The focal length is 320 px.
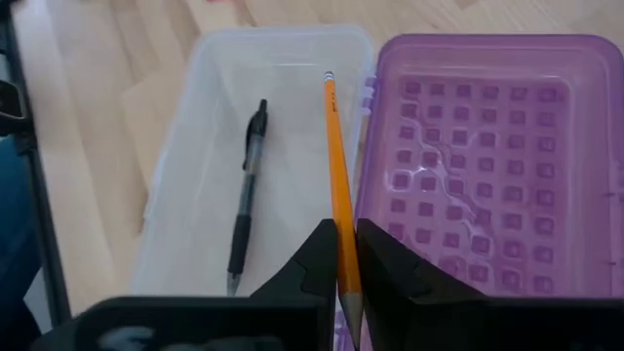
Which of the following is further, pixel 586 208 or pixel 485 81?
pixel 485 81

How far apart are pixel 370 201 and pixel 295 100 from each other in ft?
0.311

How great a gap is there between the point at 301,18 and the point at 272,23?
0.025 metres

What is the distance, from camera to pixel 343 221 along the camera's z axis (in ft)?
0.323

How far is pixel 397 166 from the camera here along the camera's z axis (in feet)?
0.688

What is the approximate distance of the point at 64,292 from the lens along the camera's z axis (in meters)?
0.249

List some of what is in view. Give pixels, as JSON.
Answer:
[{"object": "clear box", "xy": [211, 116]}]

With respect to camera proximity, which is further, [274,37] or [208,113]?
[208,113]

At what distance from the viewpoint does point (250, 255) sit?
0.219 metres

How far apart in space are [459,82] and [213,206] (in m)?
0.195

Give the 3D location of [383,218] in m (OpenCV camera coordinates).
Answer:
(0.045, 0.027, 0.204)

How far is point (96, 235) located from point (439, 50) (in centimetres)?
29.5

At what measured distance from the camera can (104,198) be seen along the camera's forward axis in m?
0.260

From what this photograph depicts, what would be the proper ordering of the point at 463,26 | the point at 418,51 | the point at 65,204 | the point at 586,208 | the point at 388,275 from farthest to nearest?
the point at 65,204 > the point at 463,26 > the point at 418,51 > the point at 586,208 > the point at 388,275

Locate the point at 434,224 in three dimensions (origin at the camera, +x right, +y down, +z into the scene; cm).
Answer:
(7.5, 3.0, 19.6)

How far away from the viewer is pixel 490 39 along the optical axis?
19.1cm

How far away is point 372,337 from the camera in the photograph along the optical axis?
8.2 cm

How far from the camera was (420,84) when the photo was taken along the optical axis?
219mm
